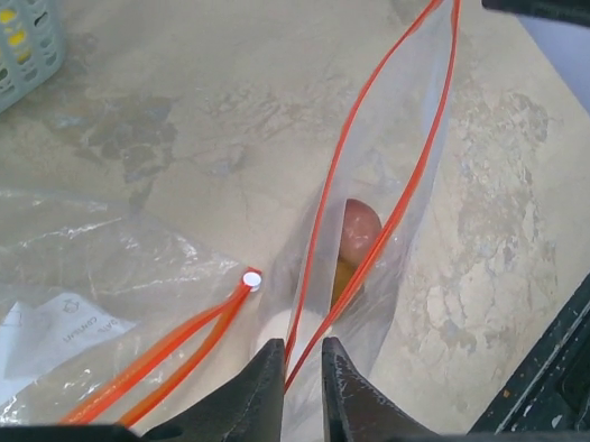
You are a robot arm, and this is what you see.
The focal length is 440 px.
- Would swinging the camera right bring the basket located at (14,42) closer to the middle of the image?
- no
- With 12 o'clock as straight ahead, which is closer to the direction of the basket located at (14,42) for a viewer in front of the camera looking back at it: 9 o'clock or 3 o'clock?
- 3 o'clock
